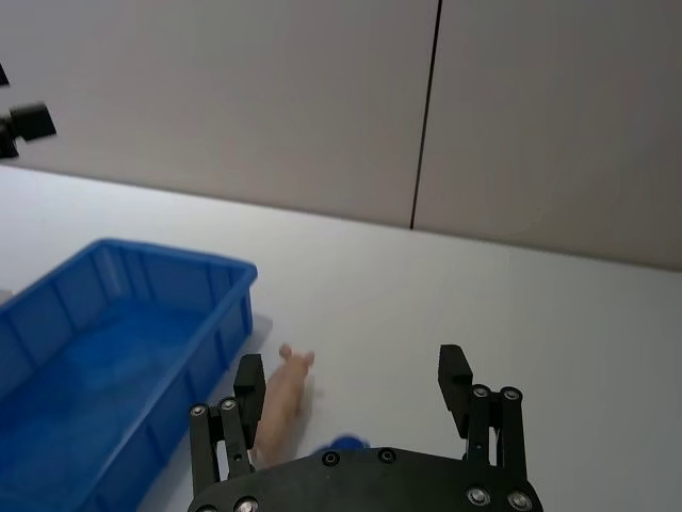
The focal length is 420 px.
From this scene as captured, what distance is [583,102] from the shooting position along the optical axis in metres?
0.47

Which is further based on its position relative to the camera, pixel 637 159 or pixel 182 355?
pixel 637 159

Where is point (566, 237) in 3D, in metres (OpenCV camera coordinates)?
(0.302, -0.025, 0.554)

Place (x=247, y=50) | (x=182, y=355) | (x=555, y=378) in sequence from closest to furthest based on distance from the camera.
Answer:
(x=182, y=355) → (x=555, y=378) → (x=247, y=50)

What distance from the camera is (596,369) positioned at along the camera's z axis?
39.0 cm

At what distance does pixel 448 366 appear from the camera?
0.533 feet

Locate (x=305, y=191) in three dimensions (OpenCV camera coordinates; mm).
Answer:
(-50, -98, 632)

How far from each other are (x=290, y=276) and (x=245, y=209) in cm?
18.6

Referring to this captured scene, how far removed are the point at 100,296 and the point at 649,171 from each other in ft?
2.05

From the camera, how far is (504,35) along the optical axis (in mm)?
455

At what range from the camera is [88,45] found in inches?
23.70

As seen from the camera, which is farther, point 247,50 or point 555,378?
point 247,50

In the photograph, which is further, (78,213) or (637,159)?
(78,213)

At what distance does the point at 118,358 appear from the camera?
384 millimetres

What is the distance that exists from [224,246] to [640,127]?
1.688ft

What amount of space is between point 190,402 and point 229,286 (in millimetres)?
120

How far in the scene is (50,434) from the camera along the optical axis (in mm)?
319

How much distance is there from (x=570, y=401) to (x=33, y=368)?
0.47 m

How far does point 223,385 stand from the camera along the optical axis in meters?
0.37

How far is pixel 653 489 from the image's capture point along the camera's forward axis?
299 millimetres

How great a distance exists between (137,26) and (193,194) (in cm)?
24.8

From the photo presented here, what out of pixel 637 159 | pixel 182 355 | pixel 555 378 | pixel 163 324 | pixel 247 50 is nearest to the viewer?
pixel 182 355

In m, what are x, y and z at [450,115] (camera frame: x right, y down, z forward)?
(0.137, -0.173, 0.515)
